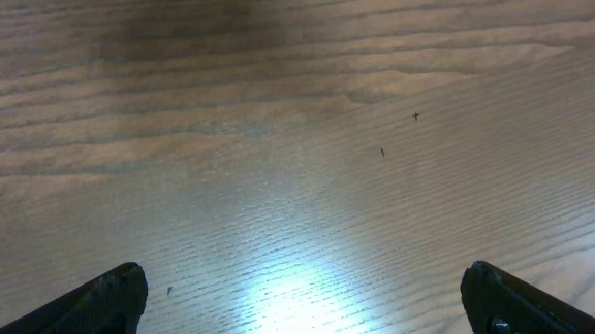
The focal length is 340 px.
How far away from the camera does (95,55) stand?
0.206 meters

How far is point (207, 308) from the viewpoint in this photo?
22.5 centimetres

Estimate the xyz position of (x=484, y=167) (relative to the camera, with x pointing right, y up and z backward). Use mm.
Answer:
(151, 0, -264)

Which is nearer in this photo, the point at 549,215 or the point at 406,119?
the point at 406,119

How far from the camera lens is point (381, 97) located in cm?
24.4

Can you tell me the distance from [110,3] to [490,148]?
0.290 meters

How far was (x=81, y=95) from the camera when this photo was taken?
0.205m

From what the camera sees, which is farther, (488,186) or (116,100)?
(488,186)

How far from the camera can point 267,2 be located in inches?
8.85

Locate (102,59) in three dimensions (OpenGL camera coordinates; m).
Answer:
(-0.119, 0.066, -0.207)

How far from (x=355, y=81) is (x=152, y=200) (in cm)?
15.9

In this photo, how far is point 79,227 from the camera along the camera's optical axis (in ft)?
0.682

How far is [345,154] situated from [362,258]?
7.8 centimetres

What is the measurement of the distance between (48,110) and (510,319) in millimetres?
245

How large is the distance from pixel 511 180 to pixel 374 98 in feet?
0.452

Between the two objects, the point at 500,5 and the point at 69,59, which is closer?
the point at 69,59

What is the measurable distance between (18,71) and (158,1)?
91 millimetres

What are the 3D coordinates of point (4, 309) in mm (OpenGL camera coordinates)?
(-172, -84, -202)

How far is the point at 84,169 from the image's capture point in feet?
0.680

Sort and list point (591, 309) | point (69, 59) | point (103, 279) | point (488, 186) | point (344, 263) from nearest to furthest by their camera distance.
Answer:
point (103, 279) < point (69, 59) < point (344, 263) < point (488, 186) < point (591, 309)

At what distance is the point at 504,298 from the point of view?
2.98 inches

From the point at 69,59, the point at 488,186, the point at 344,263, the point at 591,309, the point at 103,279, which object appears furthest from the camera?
the point at 591,309

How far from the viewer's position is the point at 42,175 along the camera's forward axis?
0.666ft
